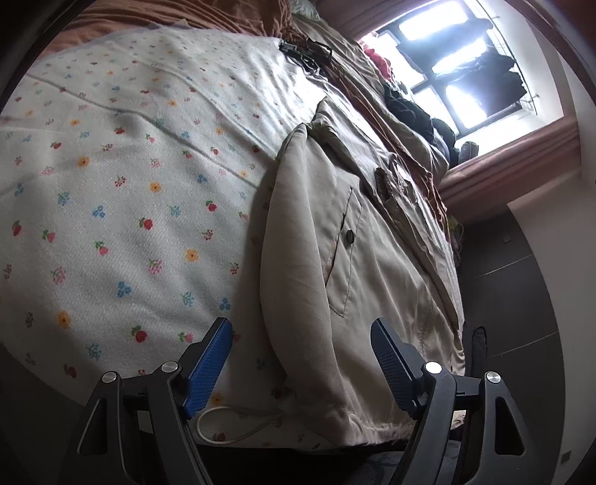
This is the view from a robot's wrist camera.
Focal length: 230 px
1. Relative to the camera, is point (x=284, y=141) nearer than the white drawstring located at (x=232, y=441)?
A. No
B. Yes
A. No
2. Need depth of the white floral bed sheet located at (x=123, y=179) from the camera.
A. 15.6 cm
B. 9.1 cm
B. 9.1 cm
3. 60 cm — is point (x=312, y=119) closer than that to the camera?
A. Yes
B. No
A. Yes
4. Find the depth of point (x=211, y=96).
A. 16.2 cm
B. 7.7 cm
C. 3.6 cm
A. 16.2 cm
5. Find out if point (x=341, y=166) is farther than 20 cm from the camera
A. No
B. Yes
B. Yes
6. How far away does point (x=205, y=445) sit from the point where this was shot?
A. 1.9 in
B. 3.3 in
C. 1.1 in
B. 3.3 in
